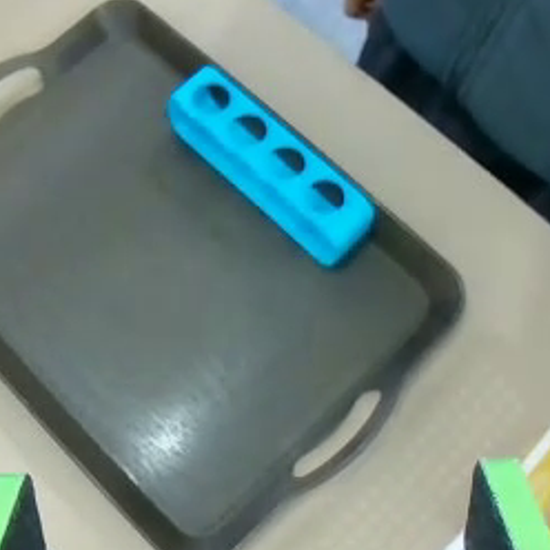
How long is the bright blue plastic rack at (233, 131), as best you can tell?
about 6.9 inches
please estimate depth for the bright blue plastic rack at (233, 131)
about 23.1 inches
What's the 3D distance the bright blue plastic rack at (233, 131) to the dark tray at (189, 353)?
about 6.5 inches
